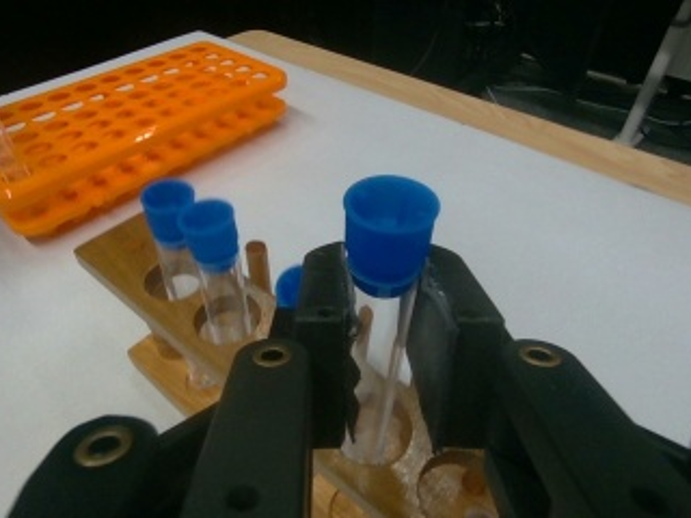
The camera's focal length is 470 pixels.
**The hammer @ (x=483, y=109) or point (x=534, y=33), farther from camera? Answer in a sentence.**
I don't see any hammer in this image.

**When you look at this photo, can you tell me which of the two, the tube @ (x=385, y=314) or point (x=130, y=264), is positioned farther away from the camera that took it? Answer in a sentence.**
I'd go with point (x=130, y=264).

